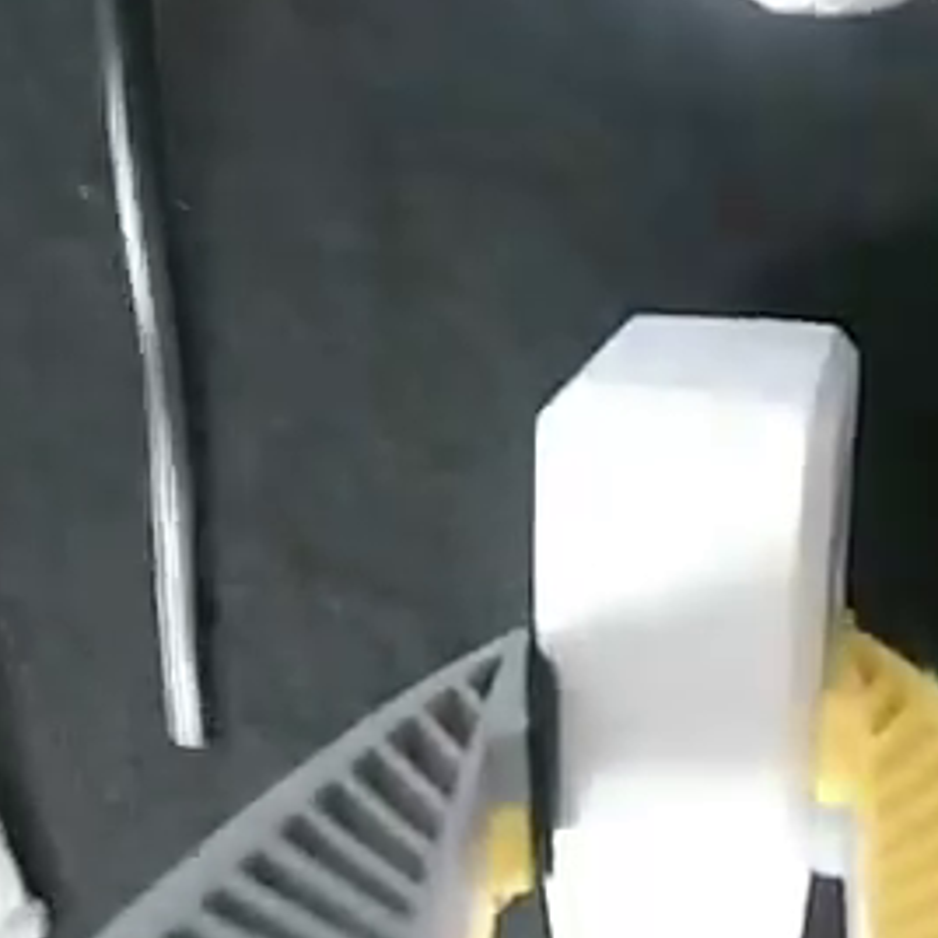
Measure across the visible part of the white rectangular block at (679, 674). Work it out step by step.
Real size ~ 2.2 cm
Edge pixels: (547, 664), (819, 685)
Size in pixels = sqrt((819 - 547)**2 + (685 - 664)**2) = 273 px
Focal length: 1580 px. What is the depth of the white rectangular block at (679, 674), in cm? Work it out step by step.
Depth = focal length * real size / size in pixels = 1580 * 2.2 / 273 = 12.7 cm
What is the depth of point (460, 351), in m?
0.193
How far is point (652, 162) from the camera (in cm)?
16.9
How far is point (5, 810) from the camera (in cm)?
29.7
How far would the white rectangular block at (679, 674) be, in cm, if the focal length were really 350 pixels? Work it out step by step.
Depth = focal length * real size / size in pixels = 350 * 2.2 / 273 = 2.8 cm
